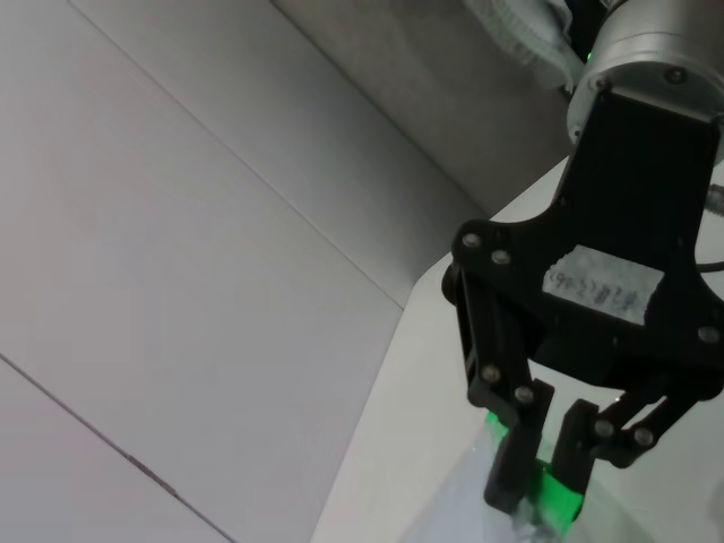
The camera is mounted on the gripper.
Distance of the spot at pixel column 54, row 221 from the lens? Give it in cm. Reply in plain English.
It's 59.9 centimetres away.
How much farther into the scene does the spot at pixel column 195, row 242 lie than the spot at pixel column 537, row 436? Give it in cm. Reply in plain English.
51.3 centimetres farther.
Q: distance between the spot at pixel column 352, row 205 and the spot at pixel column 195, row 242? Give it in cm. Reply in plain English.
26.9 centimetres
